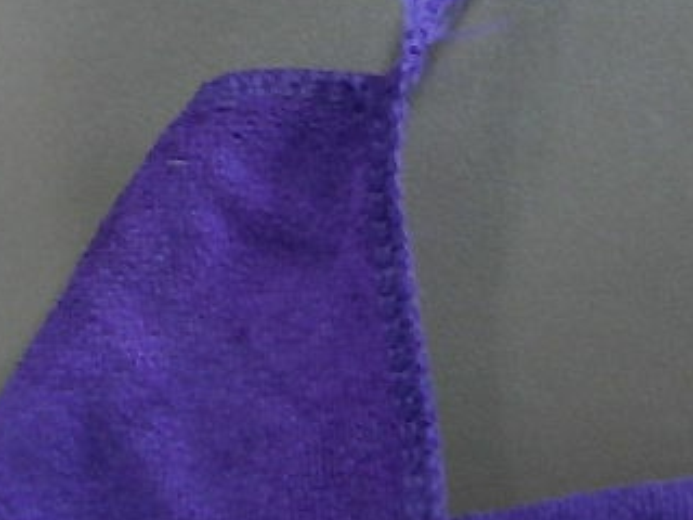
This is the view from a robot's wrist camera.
Operator: If I'm looking through this camera, how far away is pixel (399, 373)?
Robot: Approximately 15.1 cm.
Operator: If you stretched a string from pixel (458, 358) straight to pixel (213, 382), how long would it be?
Robot: About 4.2 cm, straight-line.
Operator: In this image, is pixel (224, 124) over 10 cm away from the camera? True or false?
Robot: true
Operator: distance from camera to pixel (213, 382)?
Robot: Close to 15.4 cm.
